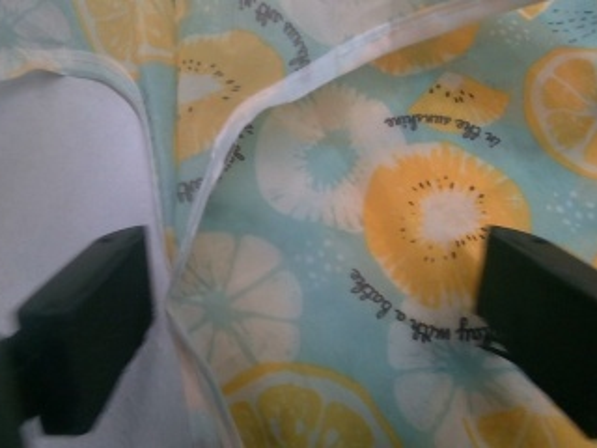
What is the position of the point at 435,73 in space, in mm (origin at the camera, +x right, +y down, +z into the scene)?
(42, -46, 127)

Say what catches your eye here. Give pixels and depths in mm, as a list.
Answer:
- fruit-print bag [424, 187]: 113 mm

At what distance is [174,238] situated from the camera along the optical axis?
101mm

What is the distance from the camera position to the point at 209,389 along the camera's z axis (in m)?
0.095

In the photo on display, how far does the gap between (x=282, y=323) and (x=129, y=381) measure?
41mm

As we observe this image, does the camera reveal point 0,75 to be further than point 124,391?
Yes

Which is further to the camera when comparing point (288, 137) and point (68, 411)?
point (288, 137)

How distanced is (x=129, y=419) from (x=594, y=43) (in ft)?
0.566

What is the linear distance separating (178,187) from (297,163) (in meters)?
0.034

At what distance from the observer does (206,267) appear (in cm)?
10.3

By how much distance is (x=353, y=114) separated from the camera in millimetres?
121

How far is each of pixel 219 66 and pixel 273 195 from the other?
47 millimetres

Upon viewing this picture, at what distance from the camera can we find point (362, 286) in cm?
10.3

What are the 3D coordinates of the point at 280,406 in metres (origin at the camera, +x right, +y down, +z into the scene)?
(-0.004, 0.042, 0.094)

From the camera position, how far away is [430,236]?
0.108m

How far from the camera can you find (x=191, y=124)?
11.7 centimetres

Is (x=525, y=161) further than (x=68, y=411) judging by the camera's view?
Yes

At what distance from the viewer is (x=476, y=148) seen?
0.118 meters
